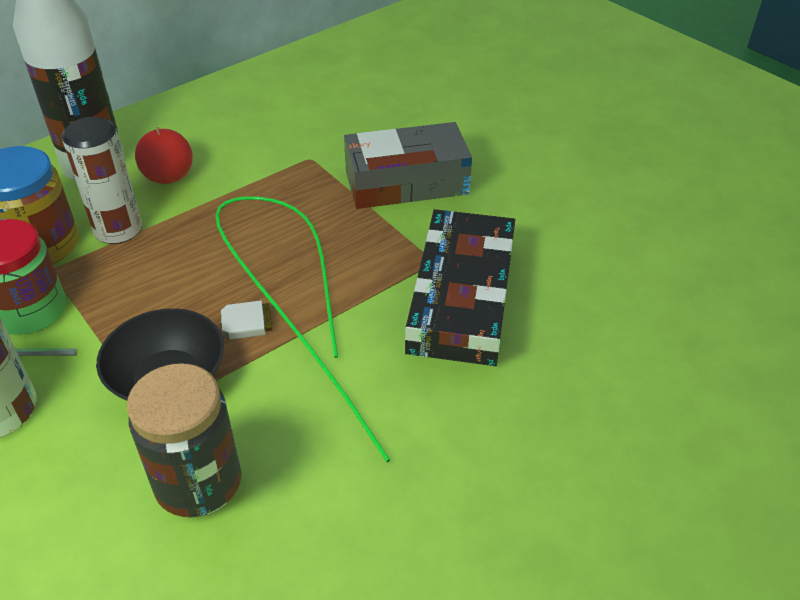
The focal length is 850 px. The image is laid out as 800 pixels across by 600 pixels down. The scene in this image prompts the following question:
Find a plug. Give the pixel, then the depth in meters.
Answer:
(246, 320), 0.833 meters

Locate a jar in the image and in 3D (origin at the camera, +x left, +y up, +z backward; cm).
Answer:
(184, 439), at (15.8, -10.2, -62.0)

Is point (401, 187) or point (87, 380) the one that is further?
point (401, 187)

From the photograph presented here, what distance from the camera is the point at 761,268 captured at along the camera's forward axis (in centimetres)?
90.8

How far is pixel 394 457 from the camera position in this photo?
736mm

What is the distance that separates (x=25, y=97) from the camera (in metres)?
1.188

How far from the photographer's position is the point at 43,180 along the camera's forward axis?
850 millimetres

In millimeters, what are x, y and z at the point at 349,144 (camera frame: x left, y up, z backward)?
(58, 179, -973)

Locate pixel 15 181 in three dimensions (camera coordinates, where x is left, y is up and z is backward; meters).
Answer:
(0.381, 0.117, -0.838)

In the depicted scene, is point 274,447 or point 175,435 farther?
point 274,447

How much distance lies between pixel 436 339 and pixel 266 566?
0.258 meters

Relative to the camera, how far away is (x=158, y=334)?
2.676ft

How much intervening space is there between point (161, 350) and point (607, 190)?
0.543 meters

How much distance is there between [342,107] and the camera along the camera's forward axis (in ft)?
3.707

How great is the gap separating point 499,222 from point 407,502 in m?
0.334

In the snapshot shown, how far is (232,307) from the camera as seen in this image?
84.5 cm

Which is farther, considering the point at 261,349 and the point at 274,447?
the point at 261,349

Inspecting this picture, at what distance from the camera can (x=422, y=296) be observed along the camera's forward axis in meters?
0.821

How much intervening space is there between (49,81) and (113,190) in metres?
0.152
